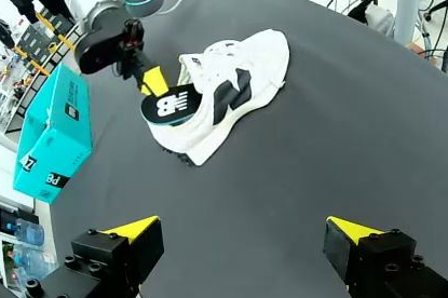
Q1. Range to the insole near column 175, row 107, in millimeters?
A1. The insole near column 175, row 107 appears at a camera distance of 312 millimeters.

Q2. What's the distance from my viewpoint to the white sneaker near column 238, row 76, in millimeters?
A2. Seen from the camera, the white sneaker near column 238, row 76 lies at a depth of 348 millimeters.

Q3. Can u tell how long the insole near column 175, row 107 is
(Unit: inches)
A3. Based on the photo, the length of the insole near column 175, row 107 is estimated at 3.5 inches.

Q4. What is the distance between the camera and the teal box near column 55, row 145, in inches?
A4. The distance from the camera to the teal box near column 55, row 145 is 17.2 inches.

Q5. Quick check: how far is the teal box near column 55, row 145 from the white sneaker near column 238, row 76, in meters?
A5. Straight-line distance, the teal box near column 55, row 145 to the white sneaker near column 238, row 76: 0.498 meters.

